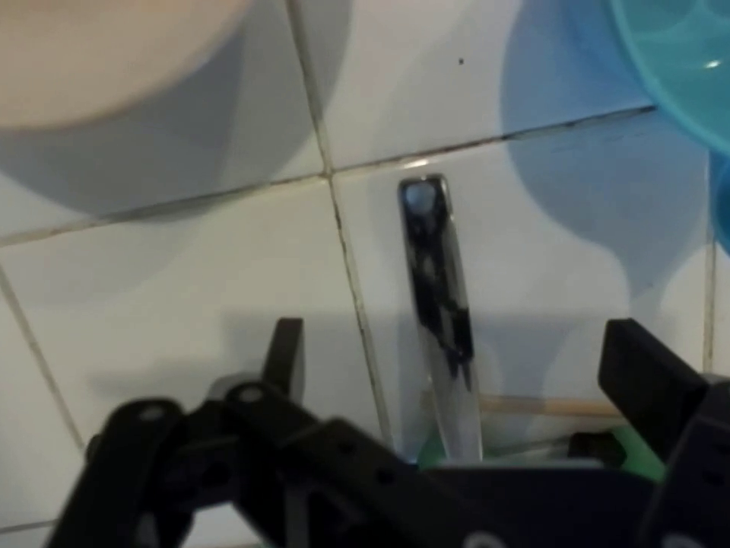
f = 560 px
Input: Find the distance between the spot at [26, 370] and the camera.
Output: 19.0 cm
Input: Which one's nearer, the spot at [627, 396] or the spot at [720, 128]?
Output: the spot at [720, 128]
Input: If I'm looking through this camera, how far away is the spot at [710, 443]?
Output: 9.4 cm
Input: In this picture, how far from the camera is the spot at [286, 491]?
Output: 9.6 cm
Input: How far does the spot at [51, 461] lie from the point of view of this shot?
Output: 20.4 cm
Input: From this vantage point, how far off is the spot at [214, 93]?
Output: 15.8 cm
